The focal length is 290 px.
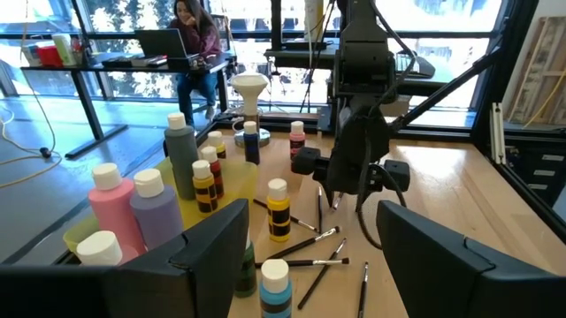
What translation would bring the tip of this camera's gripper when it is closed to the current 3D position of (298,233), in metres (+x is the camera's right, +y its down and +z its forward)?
(0.011, 0.098, 0.356)

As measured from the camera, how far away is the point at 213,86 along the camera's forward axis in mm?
2480

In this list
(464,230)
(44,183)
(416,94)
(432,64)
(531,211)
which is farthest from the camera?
(44,183)

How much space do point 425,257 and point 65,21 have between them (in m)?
4.524

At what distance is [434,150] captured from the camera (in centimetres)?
72.1

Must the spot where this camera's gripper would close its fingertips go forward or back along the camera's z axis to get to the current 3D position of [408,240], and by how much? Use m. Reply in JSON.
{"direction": "back", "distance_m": 0.026}

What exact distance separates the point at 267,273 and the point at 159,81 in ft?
12.027

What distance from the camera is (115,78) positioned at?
138.86 inches

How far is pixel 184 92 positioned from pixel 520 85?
10.868 feet

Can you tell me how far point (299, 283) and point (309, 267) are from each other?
32mm

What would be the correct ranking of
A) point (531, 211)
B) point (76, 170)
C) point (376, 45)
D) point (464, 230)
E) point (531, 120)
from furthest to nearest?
point (531, 120) > point (76, 170) > point (531, 211) > point (464, 230) > point (376, 45)

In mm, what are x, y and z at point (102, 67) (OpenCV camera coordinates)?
(-1325, -682, 2046)

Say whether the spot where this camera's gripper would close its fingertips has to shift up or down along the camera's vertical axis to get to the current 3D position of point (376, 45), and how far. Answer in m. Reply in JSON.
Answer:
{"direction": "up", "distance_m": 0.177}

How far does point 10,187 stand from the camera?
2.099 meters

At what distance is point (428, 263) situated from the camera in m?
0.074

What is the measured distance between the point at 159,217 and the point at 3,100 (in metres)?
5.228

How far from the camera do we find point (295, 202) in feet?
1.768

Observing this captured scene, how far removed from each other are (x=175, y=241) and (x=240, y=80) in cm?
66.5

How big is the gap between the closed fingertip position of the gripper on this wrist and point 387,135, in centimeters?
26.8

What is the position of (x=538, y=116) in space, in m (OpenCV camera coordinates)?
(2.616, -0.474, 2.932)

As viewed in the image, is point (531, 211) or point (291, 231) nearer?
point (291, 231)

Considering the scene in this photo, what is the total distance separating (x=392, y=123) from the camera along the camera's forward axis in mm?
779

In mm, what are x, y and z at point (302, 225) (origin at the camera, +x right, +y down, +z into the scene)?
(27, 107, 481)

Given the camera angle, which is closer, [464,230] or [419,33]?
[464,230]

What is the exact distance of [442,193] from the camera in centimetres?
55.9

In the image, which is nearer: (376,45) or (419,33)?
(376,45)

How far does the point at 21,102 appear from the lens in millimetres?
3810
